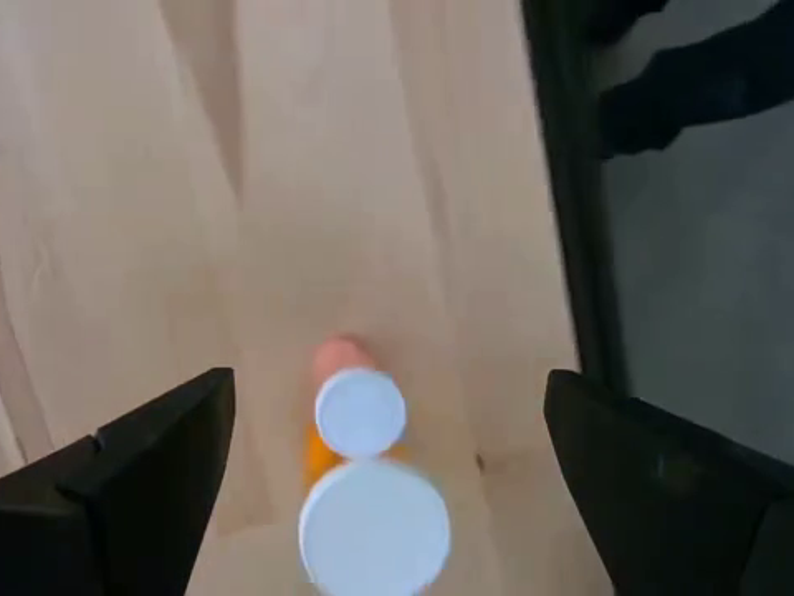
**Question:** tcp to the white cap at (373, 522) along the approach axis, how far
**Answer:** It's 1.4 inches.

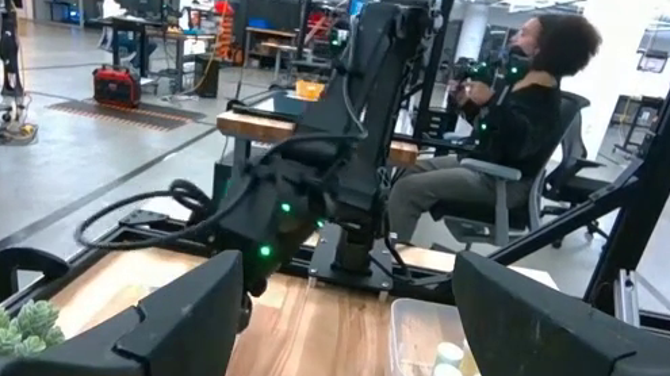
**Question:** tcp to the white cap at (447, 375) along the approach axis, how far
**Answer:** It's 9.4 inches.

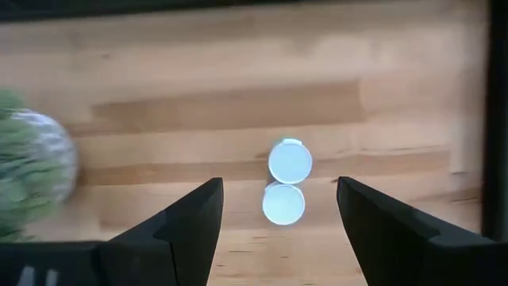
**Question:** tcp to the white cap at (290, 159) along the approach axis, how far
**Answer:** It's 1.8 inches.

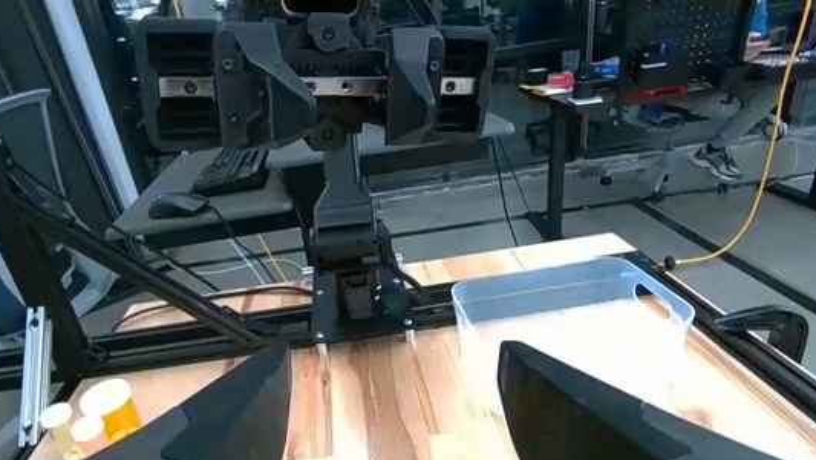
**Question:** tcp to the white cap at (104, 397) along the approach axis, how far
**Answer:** It's 11.9 inches.

